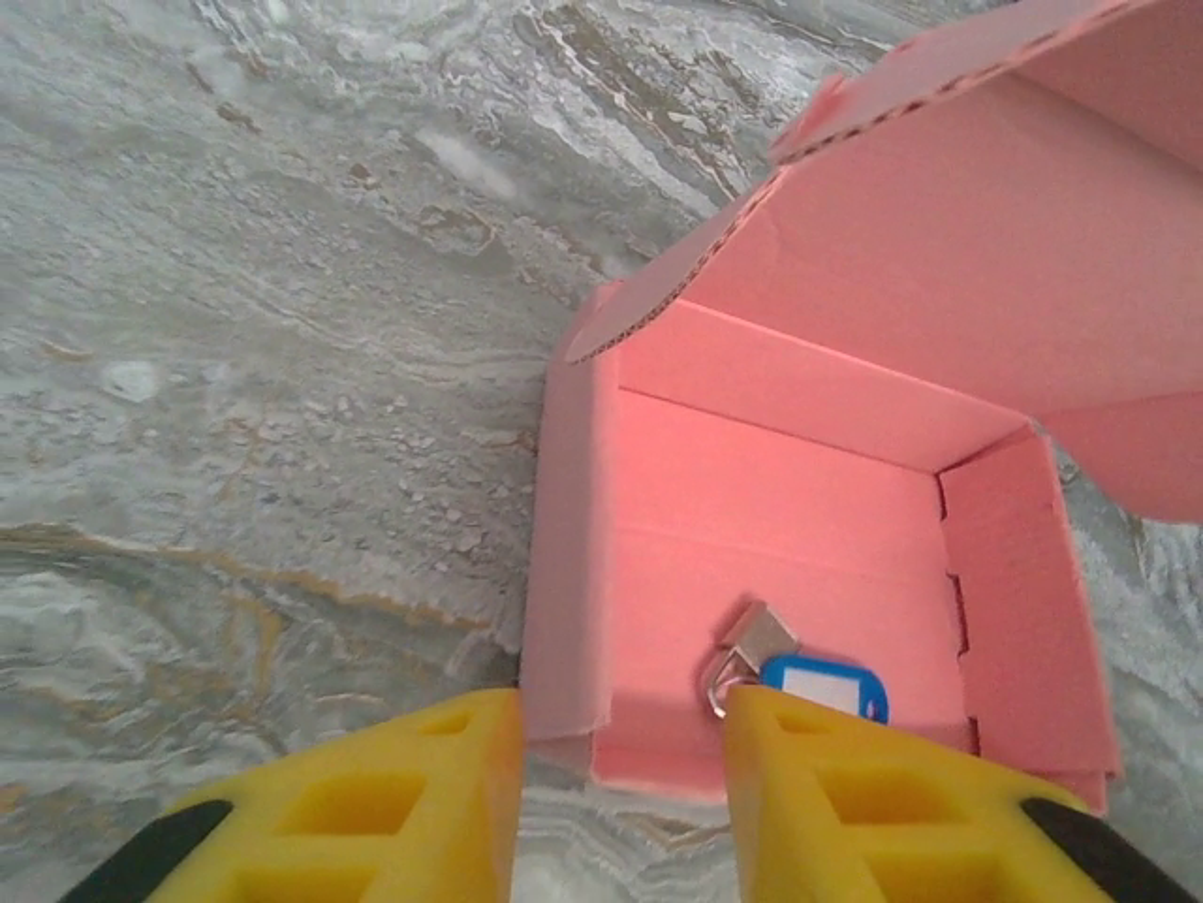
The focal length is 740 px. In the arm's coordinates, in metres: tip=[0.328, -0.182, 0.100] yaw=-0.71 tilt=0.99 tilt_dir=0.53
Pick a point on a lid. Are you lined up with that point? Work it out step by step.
Lid: at (974, 221)
Where the gripper would land if it went straight down: (452, 767)
Gap right in the image ≈ 0.060 m
Gap up in the image ≈ 0.087 m
Image right, in the arm's axes = (cos(yaw), sin(yaw)) = (cos(-0.71), sin(-0.71)) = (0.758, -0.652)
Image up, in the arm's axes = (-sin(yaw), cos(yaw)) = (0.652, 0.758)
Move = gap right × image right + gap up × image up = 0.060 × (0.758, -0.652) + 0.087 × (0.652, 0.758) = (0.102, 0.027) m
New position = tip + move = (0.328, -0.182) + (0.102, 0.027) = (0.430, -0.155) m
Distance to move = √(0.102² + 0.027²) = 0.106 m
Lined up (within 0.02 m)? 0.106 ≥ 0.02, so no
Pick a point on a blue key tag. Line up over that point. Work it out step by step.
Blue key tag: at (846, 687)
Where the gripper would land if it went straight down: (452, 767)
Gap right in the image ≈ 0.107 m
Gap up in the image ≈ 0.023 m
Image right, in the arm's axes = (cos(yaw), sin(yaw)) = (cos(-0.71), sin(-0.71)) = (0.758, -0.652)
Image up, in the arm's axes = (-sin(yaw), cos(yaw)) = (0.652, 0.758)
Move = gap right × image right + gap up × image up = 0.107 × (0.758, -0.652) + 0.023 × (0.652, 0.758) = (0.096, -0.052) m
New position = tip + move = (0.328, -0.182) + (0.096, -0.052) = (0.424, -0.234) m
Distance to move = √(0.096² + (-0.052)²) = 0.109 m
Lined up before moving (within 0.02 m)? 0.109 ≥ 0.02, so no
